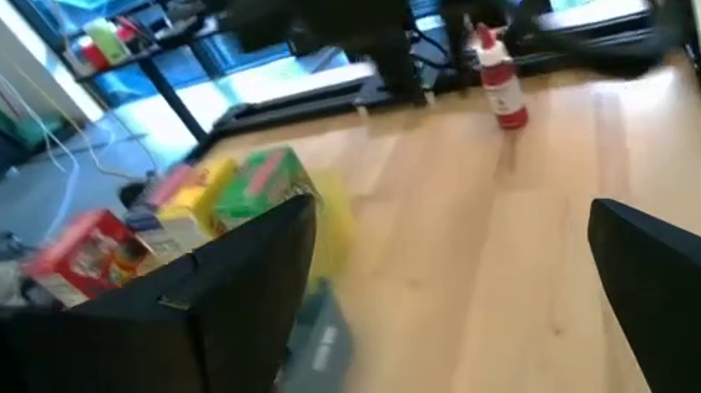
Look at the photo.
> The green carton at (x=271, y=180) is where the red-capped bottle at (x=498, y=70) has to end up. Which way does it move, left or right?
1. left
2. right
1
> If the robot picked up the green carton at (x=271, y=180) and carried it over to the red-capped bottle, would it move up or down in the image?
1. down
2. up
2
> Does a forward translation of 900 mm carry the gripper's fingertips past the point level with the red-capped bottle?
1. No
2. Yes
2
